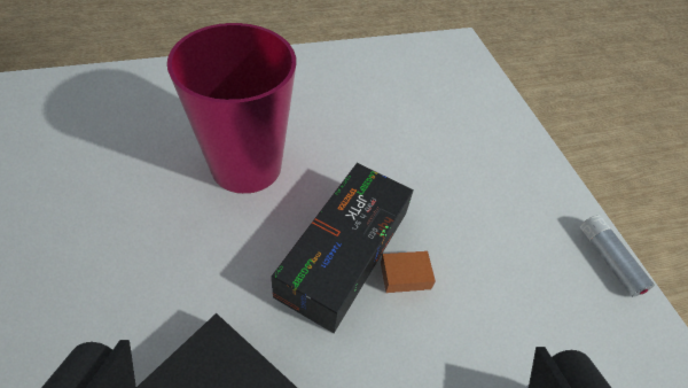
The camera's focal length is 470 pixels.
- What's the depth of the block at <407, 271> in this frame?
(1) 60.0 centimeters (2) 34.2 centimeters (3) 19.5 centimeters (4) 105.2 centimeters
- 2
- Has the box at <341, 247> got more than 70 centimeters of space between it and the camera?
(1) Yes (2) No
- 2
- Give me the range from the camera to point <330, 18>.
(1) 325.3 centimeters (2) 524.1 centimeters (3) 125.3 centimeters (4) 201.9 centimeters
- 4
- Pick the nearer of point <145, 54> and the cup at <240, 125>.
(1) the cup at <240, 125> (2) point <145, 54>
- 1
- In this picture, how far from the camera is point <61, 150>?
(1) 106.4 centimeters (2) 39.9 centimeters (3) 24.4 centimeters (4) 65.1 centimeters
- 2
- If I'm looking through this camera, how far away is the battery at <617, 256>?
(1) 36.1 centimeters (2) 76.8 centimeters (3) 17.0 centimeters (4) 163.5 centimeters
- 1
